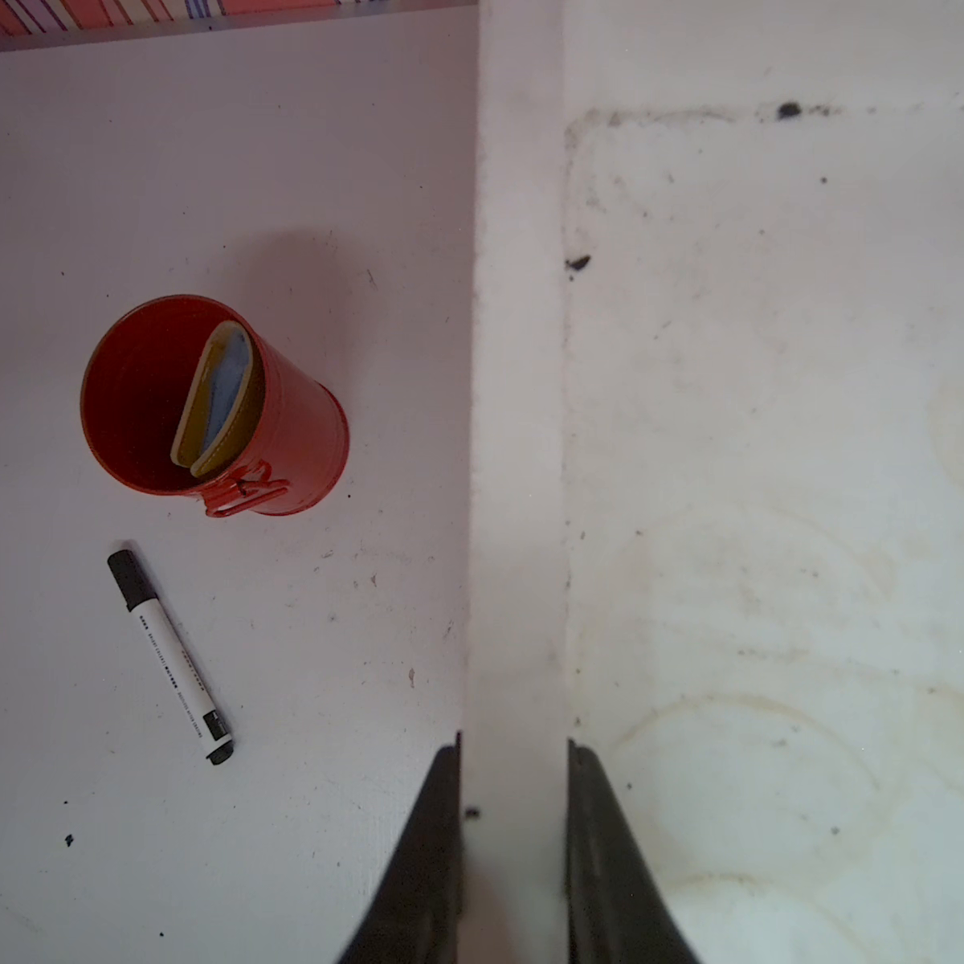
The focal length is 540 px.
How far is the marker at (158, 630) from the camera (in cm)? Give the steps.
True size ≈ 14.7 cm
Edges: (117, 552), (226, 759)
Apparent size = √((226 - 117)² + (759 - 552)²) = 234 px
Distance = focal length × true size / apparent size = 540 × 14.7 / 234 = 33.9 cm
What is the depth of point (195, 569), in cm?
36.3
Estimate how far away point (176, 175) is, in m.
0.409
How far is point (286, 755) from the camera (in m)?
0.341
